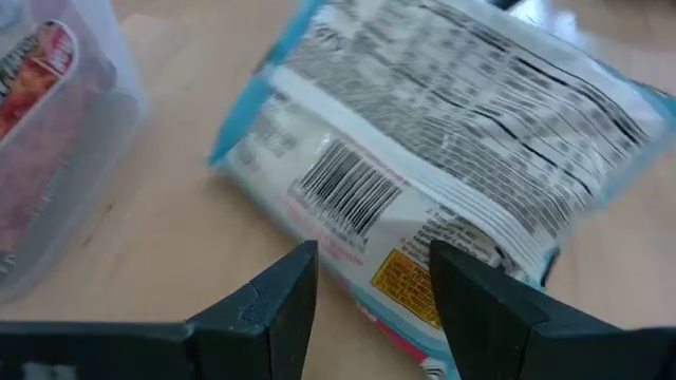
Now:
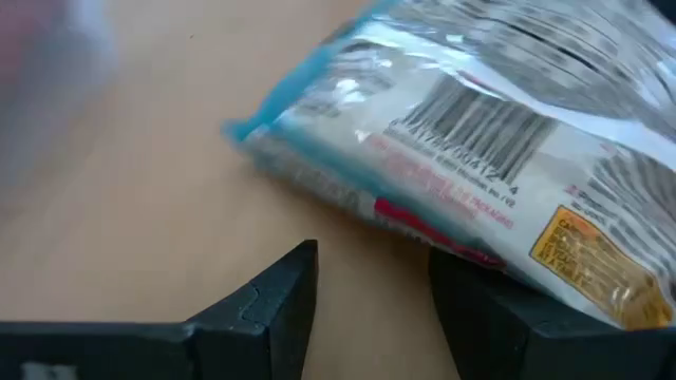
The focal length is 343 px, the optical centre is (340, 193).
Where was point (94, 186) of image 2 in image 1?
[155, 215]
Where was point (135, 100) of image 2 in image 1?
[177, 145]
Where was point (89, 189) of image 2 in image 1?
[151, 218]
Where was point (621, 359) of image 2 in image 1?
on the gripper
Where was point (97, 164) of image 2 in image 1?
[155, 198]
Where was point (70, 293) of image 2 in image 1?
[148, 295]
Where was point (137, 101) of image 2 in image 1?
[179, 146]
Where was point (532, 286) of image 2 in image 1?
on the gripper
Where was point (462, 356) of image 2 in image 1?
on the gripper
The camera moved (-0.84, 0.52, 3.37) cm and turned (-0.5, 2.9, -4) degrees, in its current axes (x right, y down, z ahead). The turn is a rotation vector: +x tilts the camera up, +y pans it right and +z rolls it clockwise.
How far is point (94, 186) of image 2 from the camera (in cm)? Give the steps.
Match in image 1: (155, 215)
Lens distortion: small
Without the rotation = (155, 215) rotated by (0.5, -2.9, 4) degrees = (131, 199)
Parallax in x = 131 - 94 = 37 px
Pixels from centre = 131 - 340 = -209 px
Depth = (focal length * move right - pixels from centre * move ahead) / parallax = (343 * (-0.84) - (-209) * 3.37) / 37 = (-288.12 - (-704.33)) / 37 = 416.21 / 37 = 11.2 cm
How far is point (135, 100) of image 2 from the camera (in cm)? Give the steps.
Match in image 1: (177, 145)
Lens distortion: small
Without the rotation = (177, 145) rotated by (0.5, -2.9, 4) degrees = (159, 128)
Parallax in y = 128 - 100 = 28 px
Pixels from centre = 128 - 193 = -65 px
Depth = (focal length * move down - pixels from centre * move ahead) / parallax = (343 * 0.52 - (-65) * 3.37) / 28 = (178.36 - (-219.05)) / 28 = 397.41 / 28 = 14.2 cm
